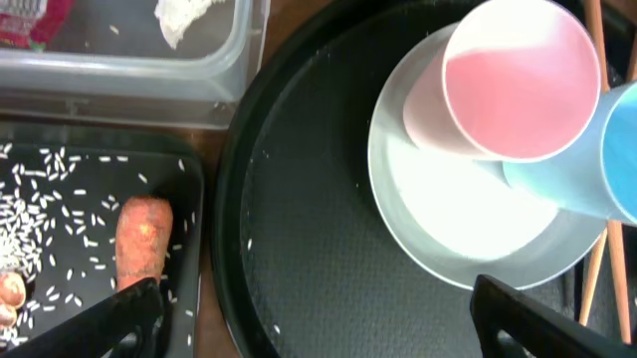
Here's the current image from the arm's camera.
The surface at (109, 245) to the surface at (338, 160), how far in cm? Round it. approx. 17 cm
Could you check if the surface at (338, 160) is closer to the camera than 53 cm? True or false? true
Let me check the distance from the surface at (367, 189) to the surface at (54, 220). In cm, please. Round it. approx. 21 cm
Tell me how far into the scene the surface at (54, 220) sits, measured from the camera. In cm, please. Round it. approx. 21 cm
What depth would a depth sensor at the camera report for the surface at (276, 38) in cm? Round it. approx. 23 cm
